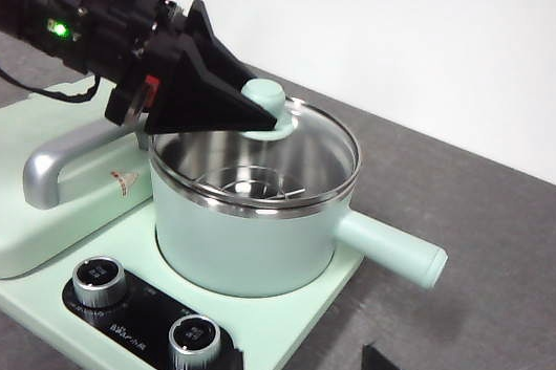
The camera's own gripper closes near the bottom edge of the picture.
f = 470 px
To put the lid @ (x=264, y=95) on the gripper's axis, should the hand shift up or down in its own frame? up
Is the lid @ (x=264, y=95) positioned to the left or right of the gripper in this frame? left
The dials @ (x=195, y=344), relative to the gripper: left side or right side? left
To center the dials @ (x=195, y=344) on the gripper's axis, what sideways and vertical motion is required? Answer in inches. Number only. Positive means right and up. -2.7, -3.7
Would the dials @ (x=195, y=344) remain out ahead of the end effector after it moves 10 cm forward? Yes
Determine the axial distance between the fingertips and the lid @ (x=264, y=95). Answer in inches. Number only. 9.1
